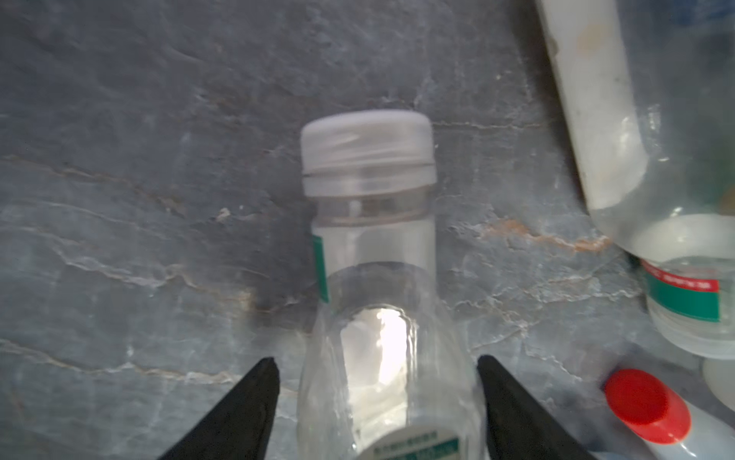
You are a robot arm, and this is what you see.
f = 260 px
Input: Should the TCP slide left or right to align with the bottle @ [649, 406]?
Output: right
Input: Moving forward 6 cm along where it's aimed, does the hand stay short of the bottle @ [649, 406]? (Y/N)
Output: N
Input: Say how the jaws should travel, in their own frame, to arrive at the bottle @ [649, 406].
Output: 15.5 cm right, 6.1 cm down, 2.3 cm forward
